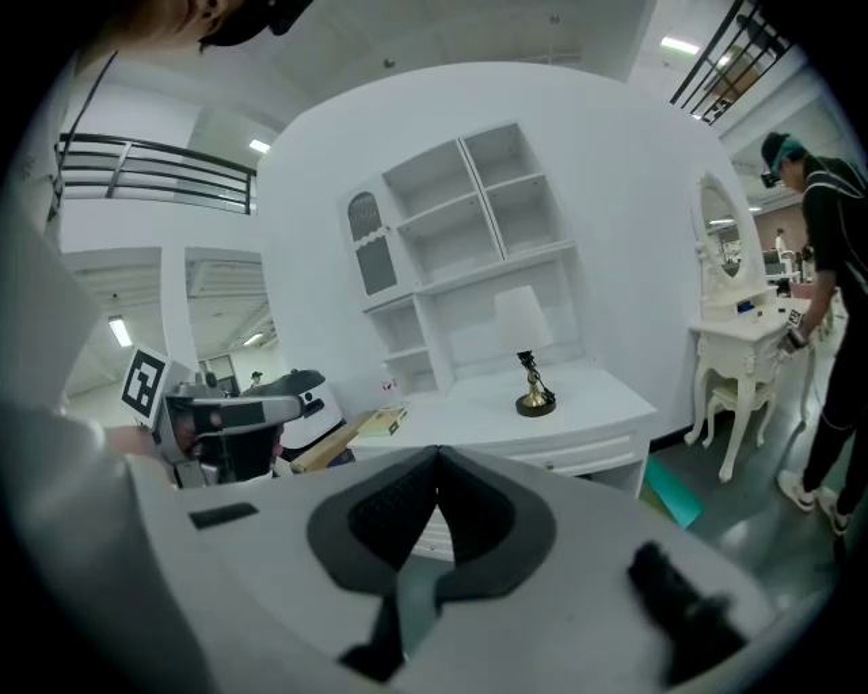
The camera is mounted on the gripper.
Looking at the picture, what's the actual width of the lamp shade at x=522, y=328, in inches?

5.2

